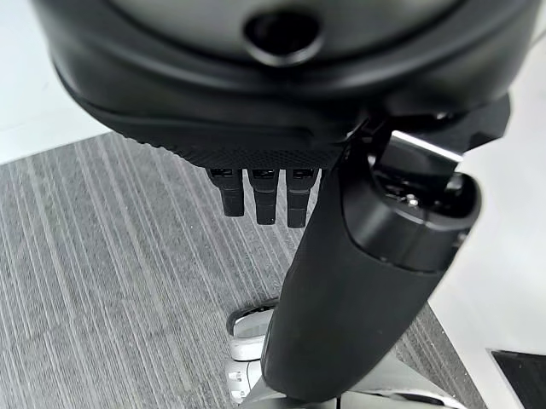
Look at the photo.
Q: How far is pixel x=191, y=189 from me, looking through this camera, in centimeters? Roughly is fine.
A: That's 61 cm.
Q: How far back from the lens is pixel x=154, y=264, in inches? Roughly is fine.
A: That's 22 in.
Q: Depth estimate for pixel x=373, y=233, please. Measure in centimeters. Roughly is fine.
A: Pixel x=373, y=233 sits about 6 cm away.
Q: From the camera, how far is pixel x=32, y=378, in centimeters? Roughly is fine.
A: About 47 cm.
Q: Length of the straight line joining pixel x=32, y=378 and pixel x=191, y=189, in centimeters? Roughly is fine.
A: They're about 47 cm apart.
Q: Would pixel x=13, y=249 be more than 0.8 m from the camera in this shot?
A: No
